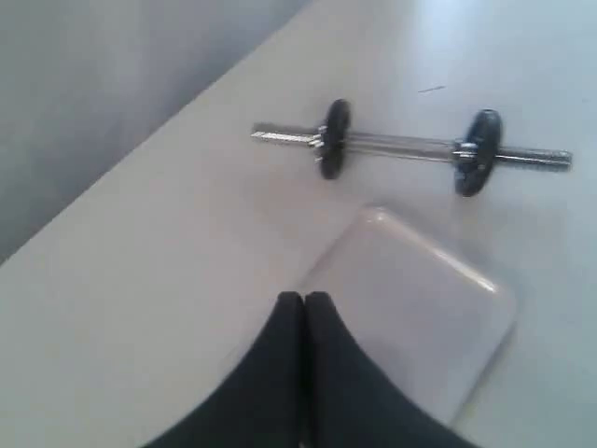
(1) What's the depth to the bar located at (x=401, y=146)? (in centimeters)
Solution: Approx. 56.0 centimeters
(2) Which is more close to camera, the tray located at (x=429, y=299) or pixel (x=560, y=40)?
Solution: The tray located at (x=429, y=299)
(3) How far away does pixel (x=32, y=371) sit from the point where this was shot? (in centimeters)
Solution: Approx. 50.2 centimeters
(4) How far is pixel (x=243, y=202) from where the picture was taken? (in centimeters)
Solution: Approx. 56.6 centimeters
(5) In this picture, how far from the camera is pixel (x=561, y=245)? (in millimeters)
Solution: Approx. 489 millimeters
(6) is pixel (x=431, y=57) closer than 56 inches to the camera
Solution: Yes
